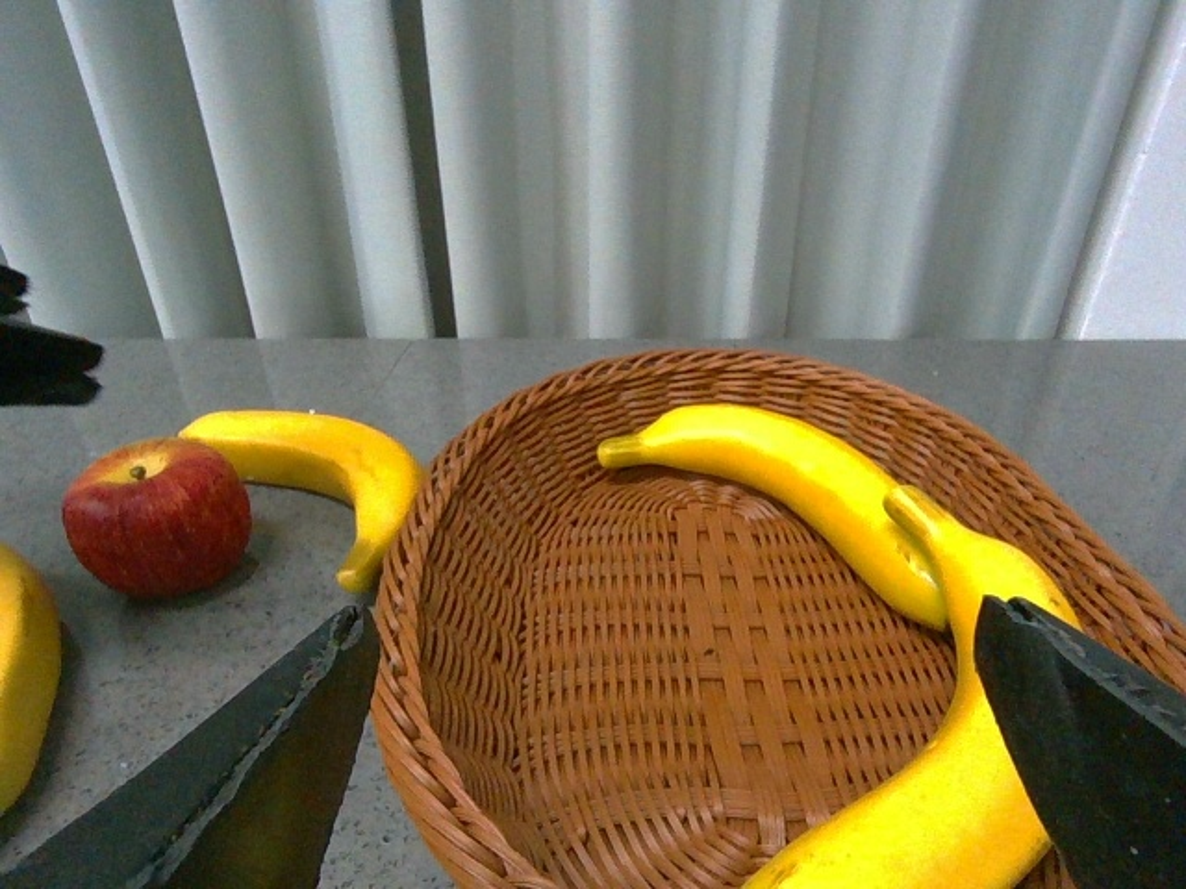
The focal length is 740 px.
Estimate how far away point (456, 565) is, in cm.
29.3
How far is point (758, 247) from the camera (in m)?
0.604
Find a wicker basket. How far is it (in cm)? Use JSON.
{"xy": [643, 680], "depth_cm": 28.6}
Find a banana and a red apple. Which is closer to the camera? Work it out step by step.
Banana: at (340, 458), depth ≈ 38.7 cm
Red apple: at (158, 513), depth ≈ 31.3 cm
Comparison: 31.3 < 38.7
Closer: red apple
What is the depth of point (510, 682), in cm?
27.9
